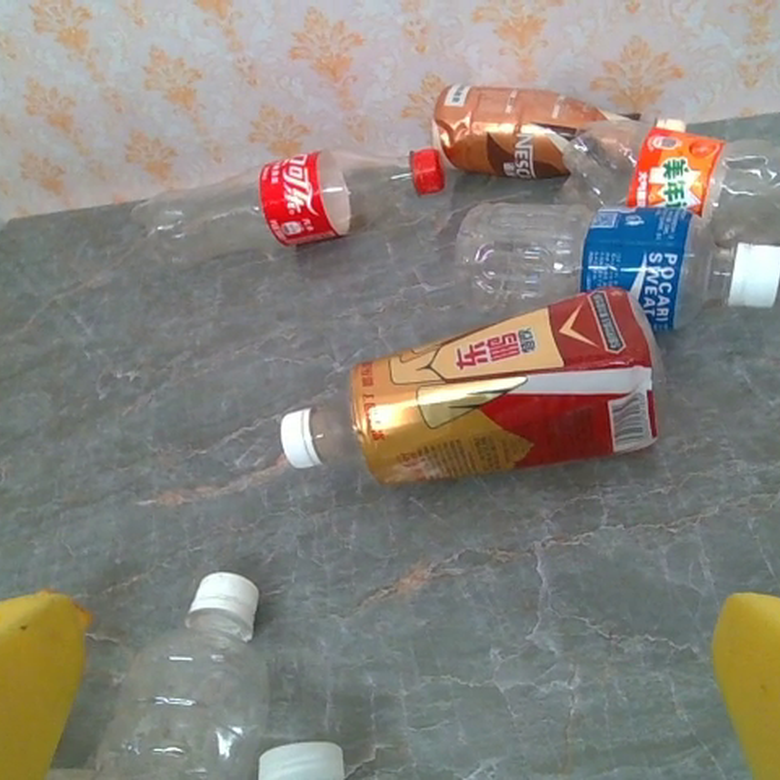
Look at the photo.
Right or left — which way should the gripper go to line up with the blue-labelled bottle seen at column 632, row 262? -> Right
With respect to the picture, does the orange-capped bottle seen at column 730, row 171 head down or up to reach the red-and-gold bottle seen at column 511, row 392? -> Down
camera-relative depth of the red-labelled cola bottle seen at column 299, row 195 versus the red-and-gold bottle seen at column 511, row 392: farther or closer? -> Farther
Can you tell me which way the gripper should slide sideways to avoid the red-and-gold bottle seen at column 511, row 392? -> Left
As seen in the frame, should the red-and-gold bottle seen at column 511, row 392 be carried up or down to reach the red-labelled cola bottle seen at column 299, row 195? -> Up
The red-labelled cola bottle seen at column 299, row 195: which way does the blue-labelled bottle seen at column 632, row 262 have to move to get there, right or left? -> Left
